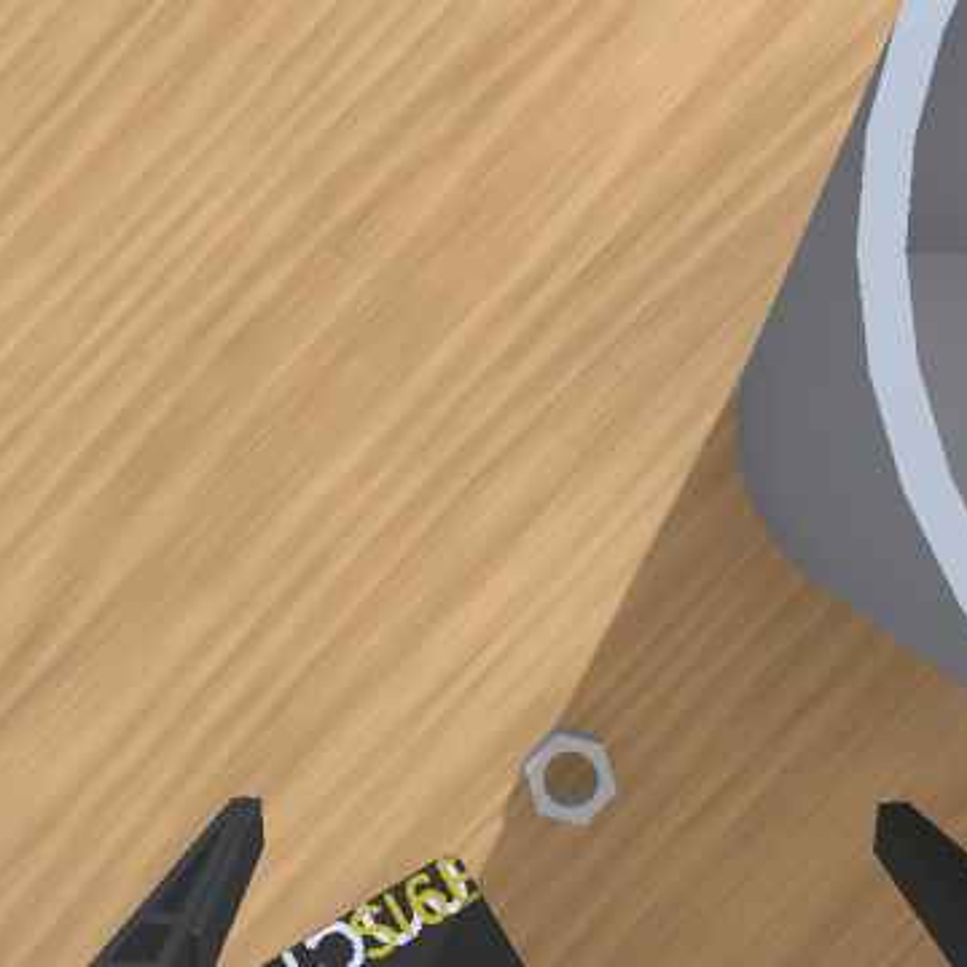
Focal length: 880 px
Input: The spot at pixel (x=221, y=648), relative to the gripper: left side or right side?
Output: left
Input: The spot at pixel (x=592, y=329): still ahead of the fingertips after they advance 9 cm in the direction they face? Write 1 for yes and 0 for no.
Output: 0
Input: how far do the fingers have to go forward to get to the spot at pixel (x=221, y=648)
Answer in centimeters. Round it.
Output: roughly 3 cm
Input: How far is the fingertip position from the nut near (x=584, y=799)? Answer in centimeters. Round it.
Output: roughly 2 cm
